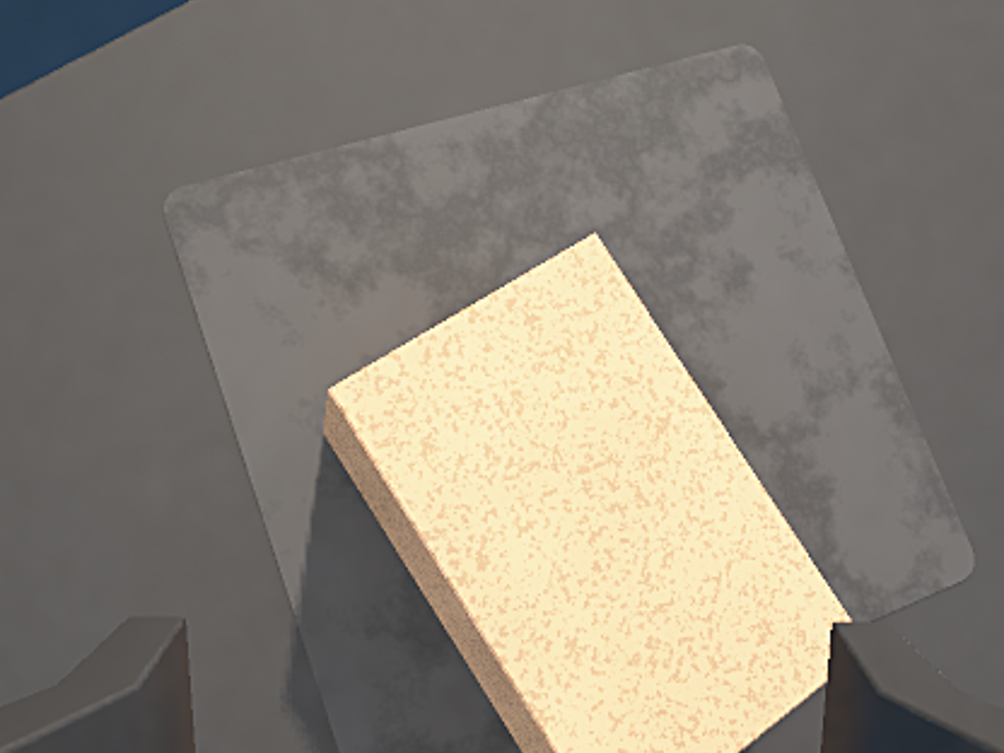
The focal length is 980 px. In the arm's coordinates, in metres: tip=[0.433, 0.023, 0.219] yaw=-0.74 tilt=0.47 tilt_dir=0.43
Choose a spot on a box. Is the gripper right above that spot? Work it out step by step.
Box: at (587, 539)
Going straight down, the gripper lands at: (387, 625)
Offset right in the picture ≈ 0.048 m
Offset up in the picture ≈ 0.026 m
Picture right, in the arm's axes = (cos(yaw), sin(yaw)) = (cos(-0.74), sin(-0.74)) = (0.738, -0.674)
Picture up, in the arm's axes = (-sin(yaw), cos(yaw)) = (0.674, 0.738)
Move = offset right × picture right + offset up × picture up = 0.048 × (0.738, -0.674) + 0.026 × (0.674, 0.738) = (0.053, -0.013) m
Goal = tip + move = (0.433, 0.023) + (0.053, -0.013) = (0.486, 0.010) m
Length of the move = √(0.053² + (-0.013)²) = 0.055 m
Lined up (within 0.02 m)? 0.055 ≥ 0.02, so no
